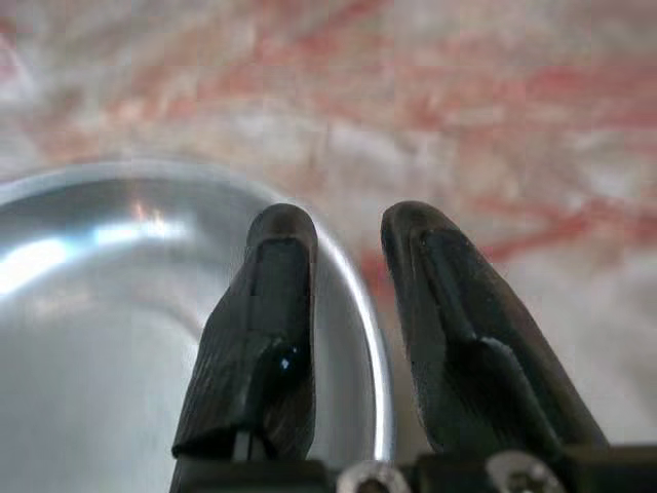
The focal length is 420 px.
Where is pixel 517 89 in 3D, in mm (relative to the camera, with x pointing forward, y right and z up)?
(237, 110, 88)

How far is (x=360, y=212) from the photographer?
18.7 centimetres

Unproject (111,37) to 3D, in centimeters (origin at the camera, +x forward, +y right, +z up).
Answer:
(39.4, -20.9, 19.7)

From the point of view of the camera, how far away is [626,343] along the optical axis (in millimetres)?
134

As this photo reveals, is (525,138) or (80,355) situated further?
(525,138)

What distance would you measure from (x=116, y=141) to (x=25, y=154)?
2.50 inches

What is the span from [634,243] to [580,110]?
93mm

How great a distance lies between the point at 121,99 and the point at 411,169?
0.227 meters

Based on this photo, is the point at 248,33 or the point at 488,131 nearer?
the point at 488,131

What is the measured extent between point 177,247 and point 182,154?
90 mm

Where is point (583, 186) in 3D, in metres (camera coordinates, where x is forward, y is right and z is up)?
(0.182, 0.113, 0.025)

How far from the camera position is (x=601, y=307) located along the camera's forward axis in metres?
0.143

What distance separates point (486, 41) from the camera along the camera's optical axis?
0.282 metres

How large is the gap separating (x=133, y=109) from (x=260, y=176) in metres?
0.138

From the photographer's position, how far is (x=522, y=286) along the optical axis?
15.3 cm

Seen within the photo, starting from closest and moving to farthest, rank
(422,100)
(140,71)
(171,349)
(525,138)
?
(171,349) → (525,138) → (422,100) → (140,71)

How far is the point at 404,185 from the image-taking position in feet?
0.646

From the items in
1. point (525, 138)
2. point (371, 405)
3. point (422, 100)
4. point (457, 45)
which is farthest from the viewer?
point (457, 45)

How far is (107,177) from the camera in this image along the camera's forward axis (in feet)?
0.555

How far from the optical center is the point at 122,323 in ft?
0.527

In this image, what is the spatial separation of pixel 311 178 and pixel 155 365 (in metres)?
0.111

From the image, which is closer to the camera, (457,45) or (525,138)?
(525,138)

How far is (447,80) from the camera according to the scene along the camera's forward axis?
0.255 meters
